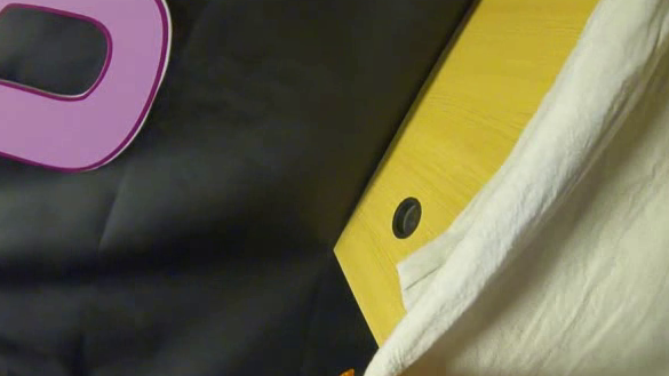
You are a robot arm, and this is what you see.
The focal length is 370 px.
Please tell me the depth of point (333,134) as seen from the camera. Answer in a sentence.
It's roughly 47.1 cm from the lens.
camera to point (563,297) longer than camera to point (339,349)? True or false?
False
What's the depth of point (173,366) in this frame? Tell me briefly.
Roughly 44.6 cm from the viewpoint.
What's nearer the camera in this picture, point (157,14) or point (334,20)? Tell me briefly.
Point (157,14), it seems.
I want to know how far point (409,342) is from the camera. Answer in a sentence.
The depth is 11.2 cm.
